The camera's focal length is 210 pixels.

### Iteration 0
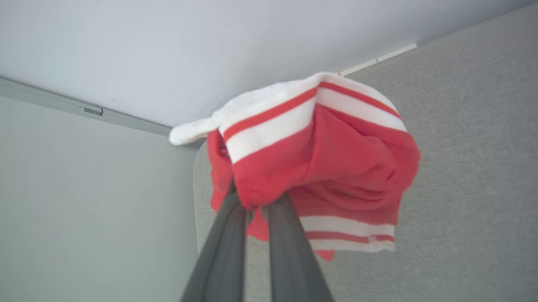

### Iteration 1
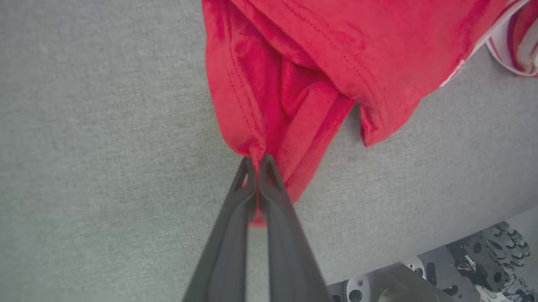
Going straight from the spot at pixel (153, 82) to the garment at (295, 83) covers 3.9 inches.
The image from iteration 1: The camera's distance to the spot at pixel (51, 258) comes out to 5.5 inches.
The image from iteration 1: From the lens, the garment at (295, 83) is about 5.5 inches away.
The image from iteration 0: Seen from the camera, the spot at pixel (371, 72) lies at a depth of 12.5 inches.
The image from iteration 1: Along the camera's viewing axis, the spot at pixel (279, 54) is 5.5 inches out.
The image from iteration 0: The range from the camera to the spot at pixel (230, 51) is 15.4 inches.
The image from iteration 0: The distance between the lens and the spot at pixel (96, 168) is 16.1 inches.
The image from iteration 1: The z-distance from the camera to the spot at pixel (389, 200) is 6.8 inches.
